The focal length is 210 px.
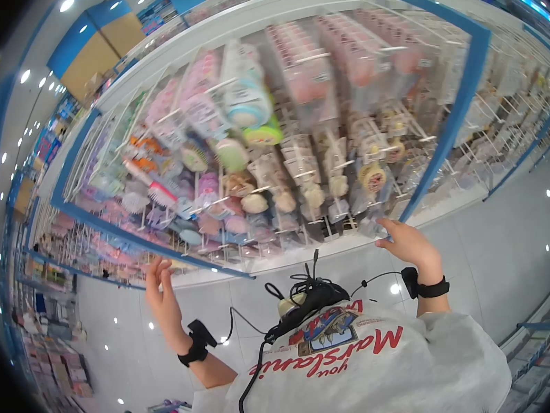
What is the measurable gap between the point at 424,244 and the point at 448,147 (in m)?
0.293

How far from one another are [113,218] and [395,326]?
0.945 metres

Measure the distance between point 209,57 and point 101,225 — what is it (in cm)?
73.8

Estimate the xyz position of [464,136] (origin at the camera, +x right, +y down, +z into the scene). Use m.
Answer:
(0.721, -0.263, 0.533)

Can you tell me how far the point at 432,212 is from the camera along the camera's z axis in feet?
3.541

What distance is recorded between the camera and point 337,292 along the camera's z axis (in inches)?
18.75

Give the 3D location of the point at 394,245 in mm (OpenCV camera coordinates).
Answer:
(223, 76, 349)

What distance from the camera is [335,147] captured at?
1.642 feet

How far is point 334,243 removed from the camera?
4.332 feet

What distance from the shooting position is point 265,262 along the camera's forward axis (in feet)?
4.507

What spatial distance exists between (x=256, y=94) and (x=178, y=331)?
440 mm

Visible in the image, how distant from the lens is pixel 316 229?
1.154m

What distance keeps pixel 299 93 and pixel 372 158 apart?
0.285 m

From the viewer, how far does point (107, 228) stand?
2.138 feet

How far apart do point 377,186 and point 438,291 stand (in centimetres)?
40.5

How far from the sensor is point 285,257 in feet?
4.503

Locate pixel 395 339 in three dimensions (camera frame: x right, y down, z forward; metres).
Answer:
(0.147, 0.170, 0.195)

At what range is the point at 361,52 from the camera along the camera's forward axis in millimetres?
281
